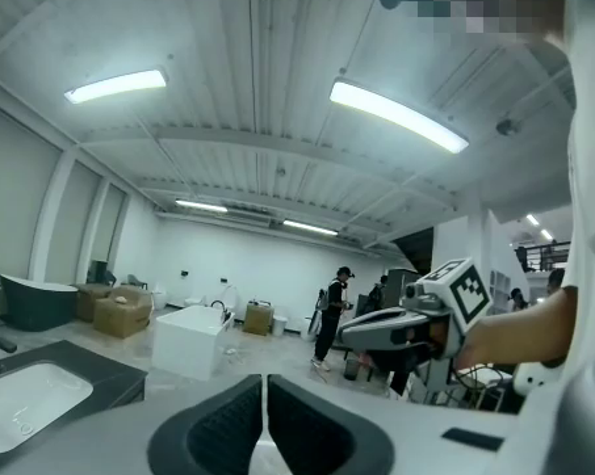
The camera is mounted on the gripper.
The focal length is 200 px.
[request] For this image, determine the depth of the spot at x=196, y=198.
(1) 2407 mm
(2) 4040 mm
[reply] (2)
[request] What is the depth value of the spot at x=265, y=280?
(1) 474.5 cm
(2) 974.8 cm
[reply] (1)
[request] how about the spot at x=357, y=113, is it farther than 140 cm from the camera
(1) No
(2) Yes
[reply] (2)
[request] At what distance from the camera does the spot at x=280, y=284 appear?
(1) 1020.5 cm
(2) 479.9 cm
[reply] (2)
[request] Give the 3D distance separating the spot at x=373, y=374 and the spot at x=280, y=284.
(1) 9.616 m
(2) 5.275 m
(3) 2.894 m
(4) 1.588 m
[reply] (3)
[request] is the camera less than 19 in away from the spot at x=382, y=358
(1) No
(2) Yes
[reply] (2)
